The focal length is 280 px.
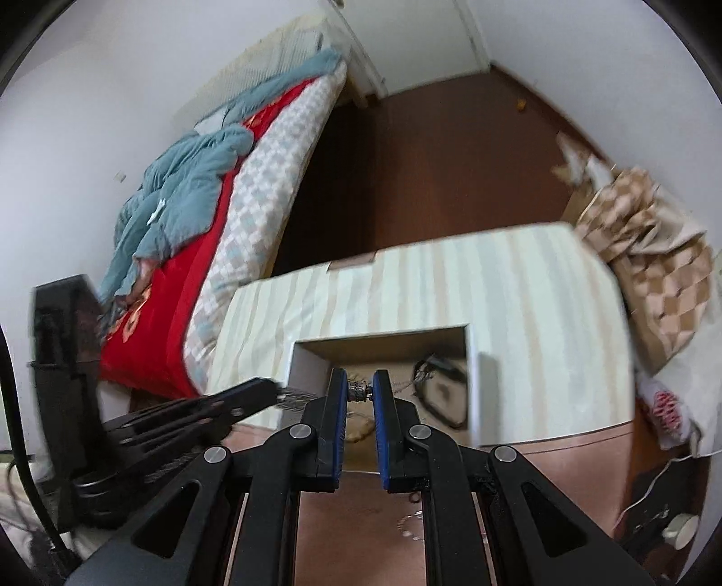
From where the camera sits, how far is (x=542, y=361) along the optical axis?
0.220 meters

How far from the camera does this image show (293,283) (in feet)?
1.390

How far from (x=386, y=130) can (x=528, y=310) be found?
152.8cm

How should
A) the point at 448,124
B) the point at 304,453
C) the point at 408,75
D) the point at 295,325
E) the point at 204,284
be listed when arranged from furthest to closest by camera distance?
the point at 408,75 → the point at 448,124 → the point at 204,284 → the point at 295,325 → the point at 304,453

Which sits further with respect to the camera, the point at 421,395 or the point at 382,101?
the point at 382,101

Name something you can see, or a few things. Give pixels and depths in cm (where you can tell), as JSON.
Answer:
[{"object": "thin silver necklace", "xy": [358, 390]}, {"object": "bed", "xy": [253, 189], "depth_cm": 63.6}]

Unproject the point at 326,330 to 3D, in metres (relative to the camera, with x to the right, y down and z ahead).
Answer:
(-0.042, 0.031, 0.352)

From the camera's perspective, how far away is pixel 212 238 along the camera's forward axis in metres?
0.570

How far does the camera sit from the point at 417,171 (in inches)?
43.04

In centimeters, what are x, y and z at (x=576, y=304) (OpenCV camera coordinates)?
(22.0, -0.2, 22.1)

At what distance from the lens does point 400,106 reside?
149.0cm

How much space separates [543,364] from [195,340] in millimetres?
528

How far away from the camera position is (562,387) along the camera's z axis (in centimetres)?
19.9

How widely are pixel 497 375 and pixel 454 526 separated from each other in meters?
0.226

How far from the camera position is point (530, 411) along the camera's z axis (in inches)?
8.13

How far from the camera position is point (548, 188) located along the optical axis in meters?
0.769

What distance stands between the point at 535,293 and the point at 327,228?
3.357 feet

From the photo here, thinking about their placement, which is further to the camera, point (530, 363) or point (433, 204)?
point (433, 204)
